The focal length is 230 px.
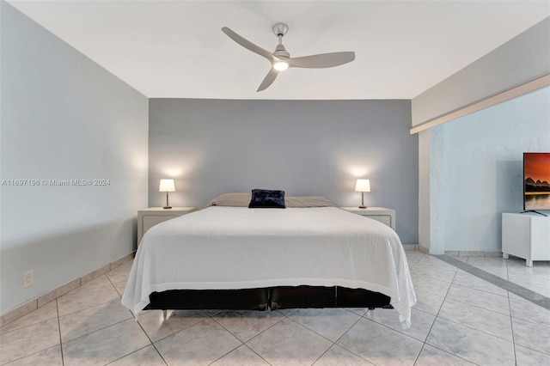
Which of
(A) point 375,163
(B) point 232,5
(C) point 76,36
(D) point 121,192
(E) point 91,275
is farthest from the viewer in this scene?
(A) point 375,163

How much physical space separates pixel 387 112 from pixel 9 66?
4293mm

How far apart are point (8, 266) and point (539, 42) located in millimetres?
4521

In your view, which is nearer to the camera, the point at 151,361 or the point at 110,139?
the point at 151,361

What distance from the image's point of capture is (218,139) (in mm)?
3738

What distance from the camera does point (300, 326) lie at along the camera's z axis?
5.54 feet

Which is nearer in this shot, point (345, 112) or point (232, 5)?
point (232, 5)

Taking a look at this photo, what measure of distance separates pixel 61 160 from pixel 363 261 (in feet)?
9.01

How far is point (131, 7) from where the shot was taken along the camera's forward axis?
1767 mm

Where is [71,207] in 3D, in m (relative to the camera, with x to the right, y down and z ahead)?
(-1.98, 0.24, 2.29)

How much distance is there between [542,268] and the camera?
9.39ft

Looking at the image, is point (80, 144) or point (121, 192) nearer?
point (80, 144)

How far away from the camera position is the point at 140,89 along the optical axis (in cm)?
336

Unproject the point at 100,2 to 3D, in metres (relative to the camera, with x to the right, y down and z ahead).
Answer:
(-1.28, -1.33, 1.72)

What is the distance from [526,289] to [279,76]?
3.42 metres

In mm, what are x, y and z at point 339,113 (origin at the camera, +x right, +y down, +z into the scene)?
(1029, -1112, 3768)

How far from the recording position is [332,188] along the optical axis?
12.3ft

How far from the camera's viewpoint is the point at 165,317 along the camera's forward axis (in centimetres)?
180

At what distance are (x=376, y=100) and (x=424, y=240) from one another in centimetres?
230

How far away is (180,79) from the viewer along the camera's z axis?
299 cm

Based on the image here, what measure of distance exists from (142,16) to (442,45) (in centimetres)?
269

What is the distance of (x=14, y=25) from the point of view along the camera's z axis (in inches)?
70.8

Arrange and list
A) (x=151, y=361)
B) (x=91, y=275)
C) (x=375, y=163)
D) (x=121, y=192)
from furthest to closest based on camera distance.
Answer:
(x=375, y=163)
(x=121, y=192)
(x=91, y=275)
(x=151, y=361)
